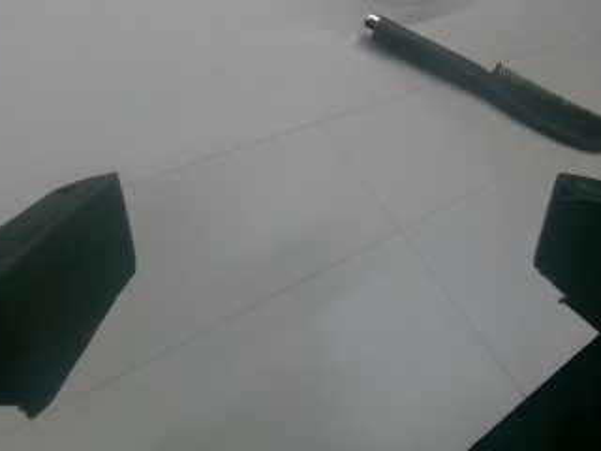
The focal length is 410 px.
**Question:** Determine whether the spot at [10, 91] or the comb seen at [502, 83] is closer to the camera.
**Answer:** The spot at [10, 91] is nearer.

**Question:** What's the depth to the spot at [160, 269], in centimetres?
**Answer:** Close to 21 cm.

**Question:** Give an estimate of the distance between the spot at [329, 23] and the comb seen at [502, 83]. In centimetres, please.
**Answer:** roughly 15 cm

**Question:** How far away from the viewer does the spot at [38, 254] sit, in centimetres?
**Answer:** About 6 cm from the camera.

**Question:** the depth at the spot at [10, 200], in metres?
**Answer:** About 0.21 m from the camera.

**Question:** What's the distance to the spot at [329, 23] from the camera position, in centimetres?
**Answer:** It's about 33 cm away.

